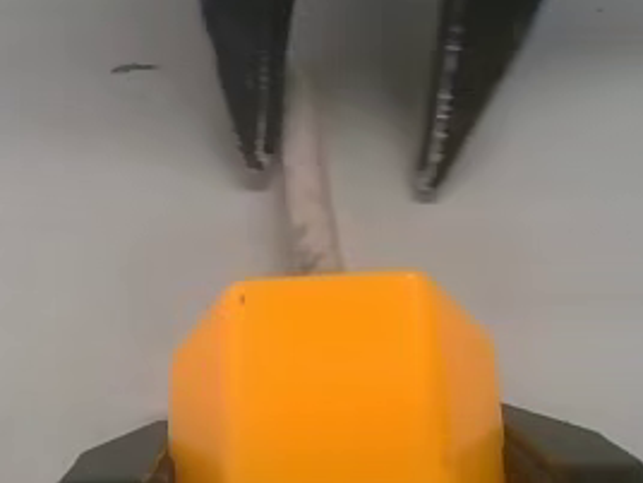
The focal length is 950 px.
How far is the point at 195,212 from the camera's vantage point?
11.5cm

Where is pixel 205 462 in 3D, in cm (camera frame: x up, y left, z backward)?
(-1.9, 1.0, -8.0)

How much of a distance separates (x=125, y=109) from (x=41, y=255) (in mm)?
23

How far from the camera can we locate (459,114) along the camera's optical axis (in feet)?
0.356

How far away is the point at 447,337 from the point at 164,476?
2.8 cm

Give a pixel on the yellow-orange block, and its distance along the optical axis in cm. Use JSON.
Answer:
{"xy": [339, 469], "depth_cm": 7.6}

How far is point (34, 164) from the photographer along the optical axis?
0.120 m

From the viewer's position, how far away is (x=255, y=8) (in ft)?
0.349

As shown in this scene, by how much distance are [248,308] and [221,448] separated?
13mm

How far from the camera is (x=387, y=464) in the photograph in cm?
7.6

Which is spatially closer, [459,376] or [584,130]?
[459,376]

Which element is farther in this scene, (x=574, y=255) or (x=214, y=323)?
(x=574, y=255)

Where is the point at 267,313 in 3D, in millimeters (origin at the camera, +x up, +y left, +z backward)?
(-7, 5, -85)

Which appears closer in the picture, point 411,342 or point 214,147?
point 411,342

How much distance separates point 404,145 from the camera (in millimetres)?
122

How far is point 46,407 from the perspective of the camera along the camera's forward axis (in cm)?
10.2

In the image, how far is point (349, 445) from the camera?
0.077m
